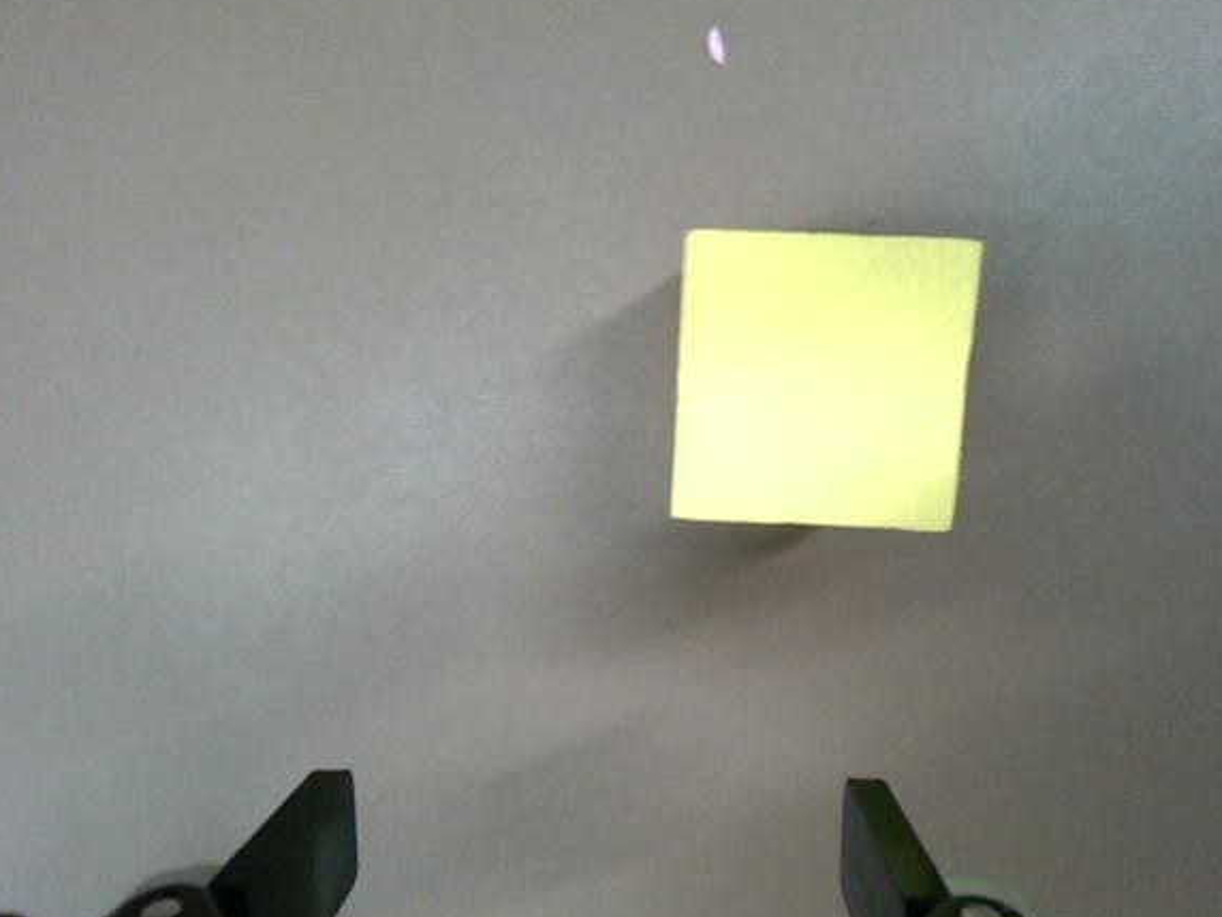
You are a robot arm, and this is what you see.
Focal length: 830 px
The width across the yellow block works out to 59 mm.
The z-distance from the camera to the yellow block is 172 mm.
